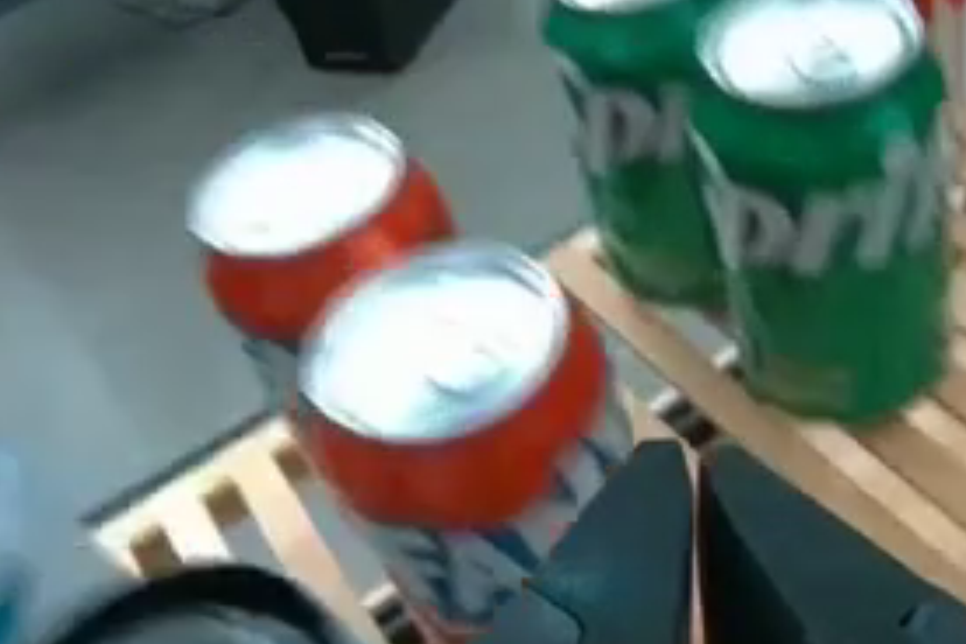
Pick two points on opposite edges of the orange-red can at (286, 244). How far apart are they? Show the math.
Physical span: about 6.1 cm
Opposite edges: (220, 312), (394, 134)
Span in pixels = sqrt((394 - 220)^2 + (312 - 134)^2) = 249 px
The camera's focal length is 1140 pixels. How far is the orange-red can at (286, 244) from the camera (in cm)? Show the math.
Distance = focal length * physical span / span in pixels = 1140 * 6.1 / 249 = 27.9 cm
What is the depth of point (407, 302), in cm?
24.1
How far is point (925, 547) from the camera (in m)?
0.310
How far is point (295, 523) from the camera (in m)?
0.366
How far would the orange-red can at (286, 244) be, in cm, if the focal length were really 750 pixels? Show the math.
Distance = focal length * physical span / span in pixels = 750 * 6.1 / 249 = 18.4 cm
